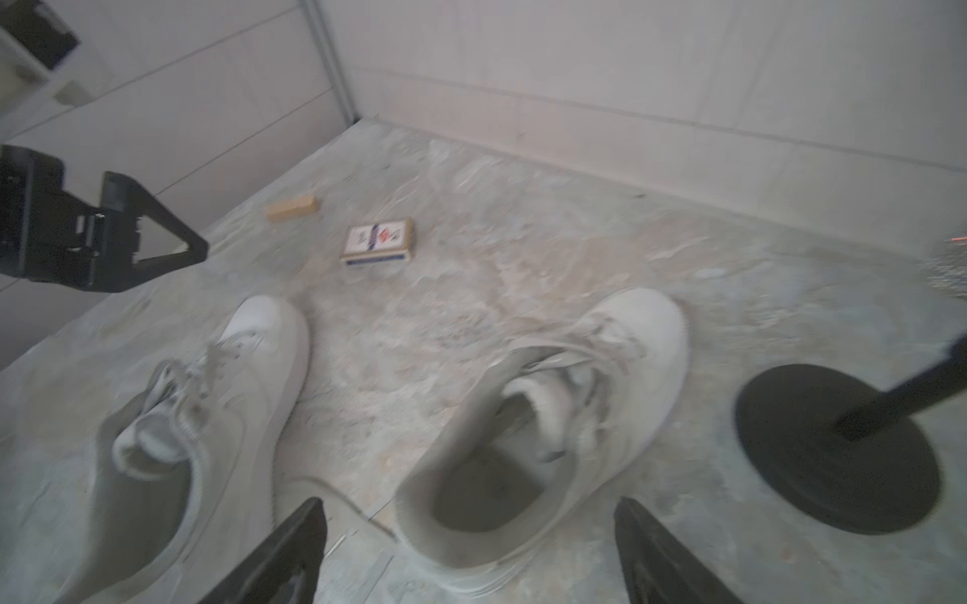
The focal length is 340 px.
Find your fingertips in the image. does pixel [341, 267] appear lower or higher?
higher
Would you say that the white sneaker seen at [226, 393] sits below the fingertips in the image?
no
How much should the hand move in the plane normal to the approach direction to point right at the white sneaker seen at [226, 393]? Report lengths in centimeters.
20.7 centimeters to the left and 9.2 centimeters down
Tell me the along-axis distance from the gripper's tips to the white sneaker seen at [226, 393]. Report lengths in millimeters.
168 millimeters
